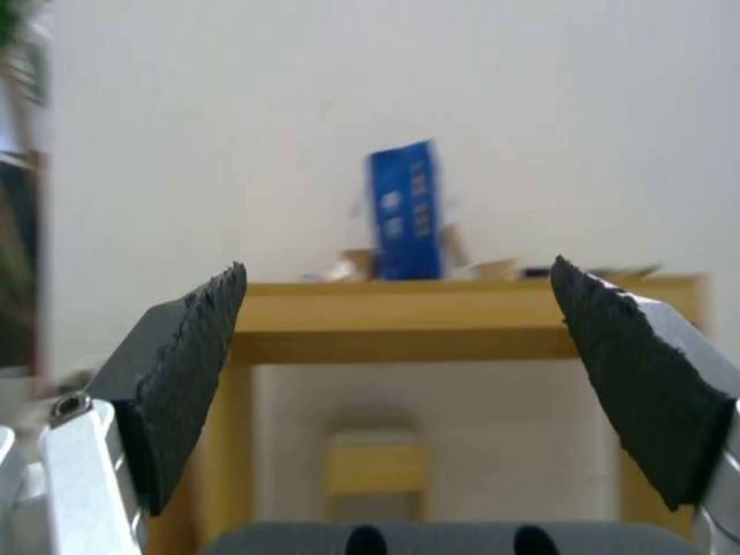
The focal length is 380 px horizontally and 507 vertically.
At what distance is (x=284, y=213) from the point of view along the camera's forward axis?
1.543 meters

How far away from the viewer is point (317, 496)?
1.452 m

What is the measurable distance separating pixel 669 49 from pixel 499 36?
68.3cm

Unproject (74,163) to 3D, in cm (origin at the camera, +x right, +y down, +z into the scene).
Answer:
(-126.4, -36.8, 156.9)

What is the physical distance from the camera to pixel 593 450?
4.842 ft

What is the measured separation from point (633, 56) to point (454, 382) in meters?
1.237

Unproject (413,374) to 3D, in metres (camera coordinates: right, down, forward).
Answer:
(0.162, 0.284, 1.502)

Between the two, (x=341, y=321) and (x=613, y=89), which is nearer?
(x=341, y=321)

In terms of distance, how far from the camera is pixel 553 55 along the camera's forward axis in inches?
60.61

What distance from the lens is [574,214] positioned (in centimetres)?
151.2

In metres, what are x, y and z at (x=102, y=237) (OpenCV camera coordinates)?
(-1.130, -0.132, 1.552)

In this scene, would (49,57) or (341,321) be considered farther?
(49,57)

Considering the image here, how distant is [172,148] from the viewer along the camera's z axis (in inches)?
61.53

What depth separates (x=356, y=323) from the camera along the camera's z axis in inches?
42.09

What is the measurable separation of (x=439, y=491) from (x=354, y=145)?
1098 mm

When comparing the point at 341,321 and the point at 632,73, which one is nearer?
the point at 341,321

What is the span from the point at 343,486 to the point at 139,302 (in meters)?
1.027

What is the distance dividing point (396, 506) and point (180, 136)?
142.7 centimetres

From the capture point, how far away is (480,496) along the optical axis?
1473mm

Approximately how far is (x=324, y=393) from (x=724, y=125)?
1.790 m

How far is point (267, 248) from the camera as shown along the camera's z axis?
1.539 meters
